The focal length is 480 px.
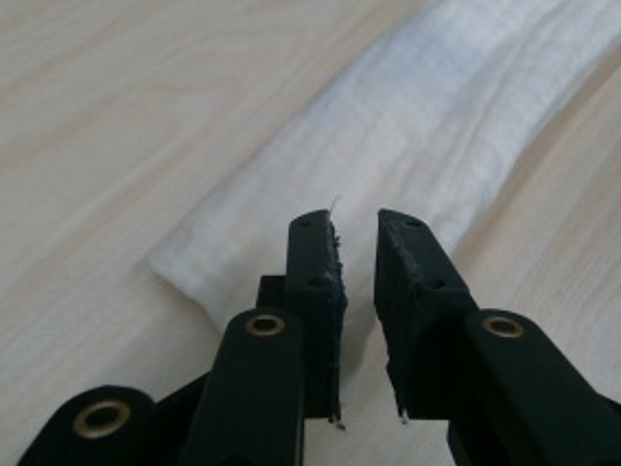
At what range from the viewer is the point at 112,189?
0.527 ft

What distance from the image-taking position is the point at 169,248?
15.4cm

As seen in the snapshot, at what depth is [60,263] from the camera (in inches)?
5.86

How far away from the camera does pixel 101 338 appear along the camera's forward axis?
141 mm

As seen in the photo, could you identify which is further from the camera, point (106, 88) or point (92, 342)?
point (106, 88)

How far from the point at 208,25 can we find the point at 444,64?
98mm

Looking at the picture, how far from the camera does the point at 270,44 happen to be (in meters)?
0.19

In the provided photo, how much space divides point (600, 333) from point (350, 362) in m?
0.09

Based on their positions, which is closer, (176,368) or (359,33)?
(176,368)

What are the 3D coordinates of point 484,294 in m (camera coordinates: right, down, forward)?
(0.058, 0.020, 0.157)

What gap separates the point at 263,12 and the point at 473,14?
0.290 ft

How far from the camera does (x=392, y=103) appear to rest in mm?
179

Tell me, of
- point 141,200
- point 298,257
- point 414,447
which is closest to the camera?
point 298,257

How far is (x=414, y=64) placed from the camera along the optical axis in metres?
0.18

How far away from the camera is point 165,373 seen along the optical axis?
0.455 feet

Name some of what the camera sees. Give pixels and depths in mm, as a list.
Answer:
- cloth (418,112): 178 mm

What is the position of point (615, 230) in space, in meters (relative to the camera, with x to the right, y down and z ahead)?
(0.111, -0.001, 0.171)

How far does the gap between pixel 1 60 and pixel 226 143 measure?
0.09 m
